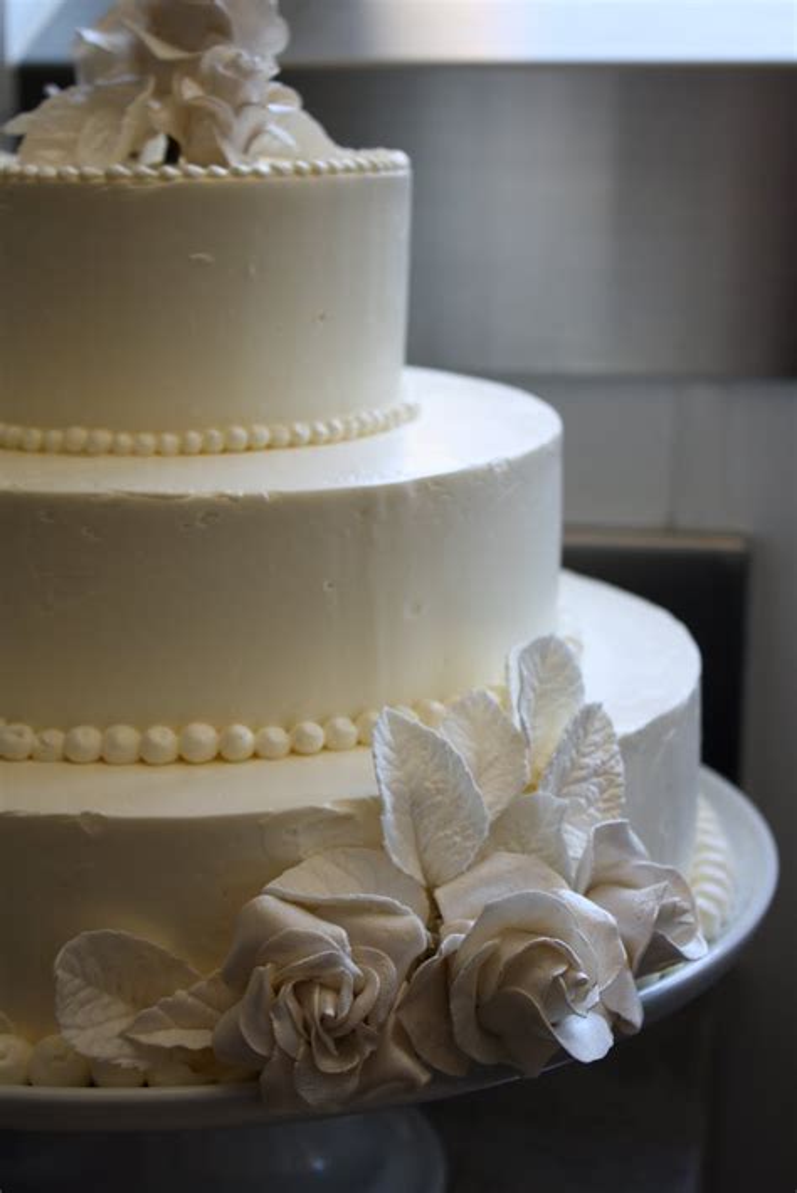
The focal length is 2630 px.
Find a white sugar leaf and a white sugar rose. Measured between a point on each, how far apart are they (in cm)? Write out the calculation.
White sugar leaf: pixel (426, 800), depth: about 78.8 cm
White sugar rose: pixel (325, 980), depth: about 75.6 cm
Difference in the image plane: about 5.7 cm
Depth difference = 78.8 - 75.6 = 3.2 cm
Total distance = sqrt(difference in the image plane^2 + depth difference^2) = sqrt(5.7^2 + 3.2^2) = 6.5 cm
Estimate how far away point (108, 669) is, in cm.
81.8
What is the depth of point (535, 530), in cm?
89.2
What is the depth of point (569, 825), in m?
0.82
